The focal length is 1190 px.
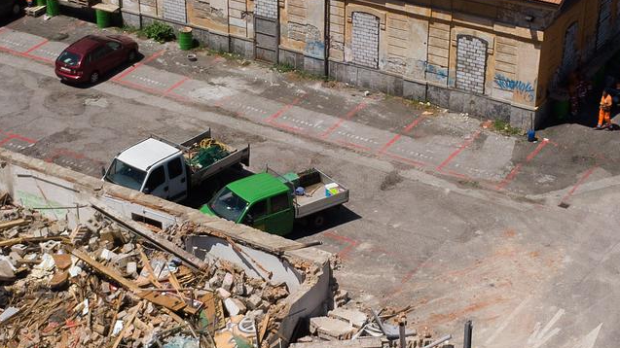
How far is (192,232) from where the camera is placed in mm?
31889

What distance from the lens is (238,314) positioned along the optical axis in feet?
99.0

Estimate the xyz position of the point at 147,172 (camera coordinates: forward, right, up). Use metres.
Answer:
(35.94, -4.89, 0.04)

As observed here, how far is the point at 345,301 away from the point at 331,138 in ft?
39.1

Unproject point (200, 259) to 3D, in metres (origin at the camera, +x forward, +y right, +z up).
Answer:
(31.90, -2.91, -2.27)

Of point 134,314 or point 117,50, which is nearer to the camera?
point 134,314

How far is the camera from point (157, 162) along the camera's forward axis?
119 ft

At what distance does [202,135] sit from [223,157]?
1254 mm

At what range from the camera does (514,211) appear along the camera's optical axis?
125ft

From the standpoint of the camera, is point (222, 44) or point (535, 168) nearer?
point (535, 168)

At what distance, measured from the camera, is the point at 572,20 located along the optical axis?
141 feet

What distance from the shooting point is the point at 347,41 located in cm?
4541

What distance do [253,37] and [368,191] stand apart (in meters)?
11.1

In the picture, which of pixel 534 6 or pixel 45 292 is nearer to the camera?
pixel 45 292

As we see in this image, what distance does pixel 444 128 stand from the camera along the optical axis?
141 feet

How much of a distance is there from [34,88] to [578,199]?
68.9 ft

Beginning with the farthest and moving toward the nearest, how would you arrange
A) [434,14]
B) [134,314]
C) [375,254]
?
1. [434,14]
2. [375,254]
3. [134,314]

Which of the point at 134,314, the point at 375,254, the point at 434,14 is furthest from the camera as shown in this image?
the point at 434,14

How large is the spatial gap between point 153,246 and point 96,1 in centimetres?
2127

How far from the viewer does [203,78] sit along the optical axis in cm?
4667

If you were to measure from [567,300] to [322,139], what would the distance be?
39.7 feet

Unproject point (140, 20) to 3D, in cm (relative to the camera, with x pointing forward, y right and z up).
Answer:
(5025, -712, 645)

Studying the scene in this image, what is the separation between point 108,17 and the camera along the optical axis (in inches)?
1988
